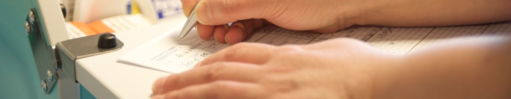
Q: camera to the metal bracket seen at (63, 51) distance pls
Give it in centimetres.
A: About 65 cm from the camera.
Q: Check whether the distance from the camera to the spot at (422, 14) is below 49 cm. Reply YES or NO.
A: NO
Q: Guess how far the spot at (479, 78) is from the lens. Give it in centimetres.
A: It's 48 cm away.
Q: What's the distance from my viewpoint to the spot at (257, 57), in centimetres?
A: 54 cm or so.
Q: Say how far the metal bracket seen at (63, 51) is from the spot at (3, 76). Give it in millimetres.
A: It's about 213 mm.
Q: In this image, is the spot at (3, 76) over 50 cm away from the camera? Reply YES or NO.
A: YES
